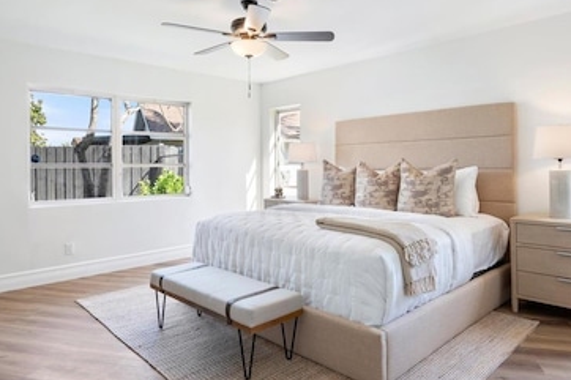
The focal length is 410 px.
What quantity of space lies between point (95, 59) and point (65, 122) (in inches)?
30.6

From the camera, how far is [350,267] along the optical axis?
7.61 feet

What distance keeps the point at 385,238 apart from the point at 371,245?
116 mm

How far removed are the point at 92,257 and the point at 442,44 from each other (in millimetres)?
4405

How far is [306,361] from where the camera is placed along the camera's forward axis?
2.53 meters

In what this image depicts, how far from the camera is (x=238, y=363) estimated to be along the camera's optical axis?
2534mm

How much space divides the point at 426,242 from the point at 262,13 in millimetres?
1933

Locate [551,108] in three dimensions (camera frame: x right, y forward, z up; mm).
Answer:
(2309, 3462, 719)

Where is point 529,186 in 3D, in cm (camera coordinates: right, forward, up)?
(219, 363, 4)

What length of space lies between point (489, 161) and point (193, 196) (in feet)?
11.7

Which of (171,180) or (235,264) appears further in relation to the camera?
(171,180)

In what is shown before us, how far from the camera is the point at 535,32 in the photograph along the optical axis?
11.4 feet

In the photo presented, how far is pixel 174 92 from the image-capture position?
16.9 feet

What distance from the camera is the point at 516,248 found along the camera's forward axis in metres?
3.20

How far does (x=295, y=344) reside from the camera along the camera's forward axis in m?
2.58

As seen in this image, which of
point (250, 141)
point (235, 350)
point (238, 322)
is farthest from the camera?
point (250, 141)

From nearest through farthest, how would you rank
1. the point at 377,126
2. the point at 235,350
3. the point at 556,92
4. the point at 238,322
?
the point at 238,322 → the point at 235,350 → the point at 556,92 → the point at 377,126

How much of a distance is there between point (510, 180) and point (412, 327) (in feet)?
6.72

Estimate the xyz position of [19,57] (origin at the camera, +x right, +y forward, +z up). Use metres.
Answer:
(-2.64, 3.97, 1.33)

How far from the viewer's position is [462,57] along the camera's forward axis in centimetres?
396

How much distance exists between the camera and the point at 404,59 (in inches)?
174

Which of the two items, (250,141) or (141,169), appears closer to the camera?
(141,169)
